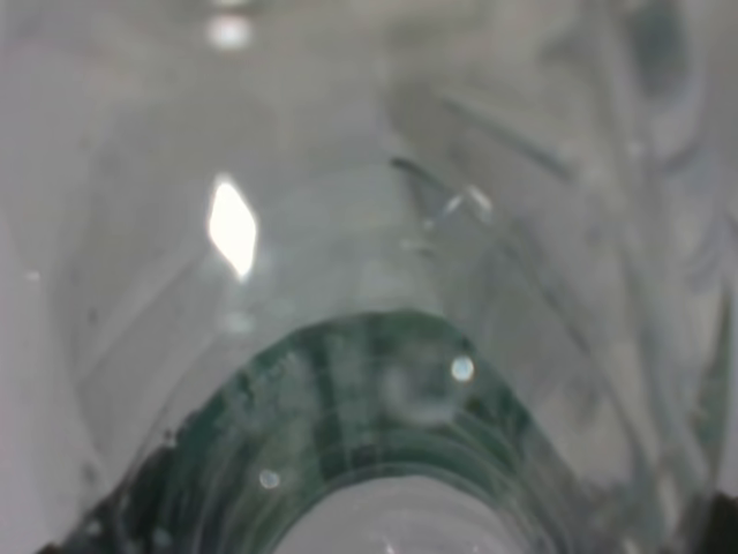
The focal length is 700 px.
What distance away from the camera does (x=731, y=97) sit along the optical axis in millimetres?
192
